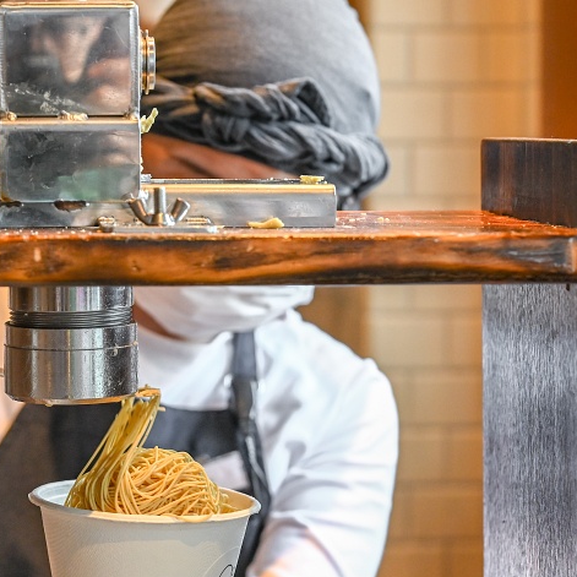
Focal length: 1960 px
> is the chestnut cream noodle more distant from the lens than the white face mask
No.
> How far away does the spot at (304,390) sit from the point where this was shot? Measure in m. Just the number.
1.51
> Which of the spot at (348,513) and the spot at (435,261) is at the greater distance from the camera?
spot at (348,513)
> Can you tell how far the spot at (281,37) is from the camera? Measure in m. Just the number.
1.27
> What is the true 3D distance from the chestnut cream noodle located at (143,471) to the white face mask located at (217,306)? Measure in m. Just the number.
0.34
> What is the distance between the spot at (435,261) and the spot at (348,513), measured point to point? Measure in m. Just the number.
0.60
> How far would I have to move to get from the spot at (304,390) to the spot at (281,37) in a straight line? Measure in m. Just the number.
0.33
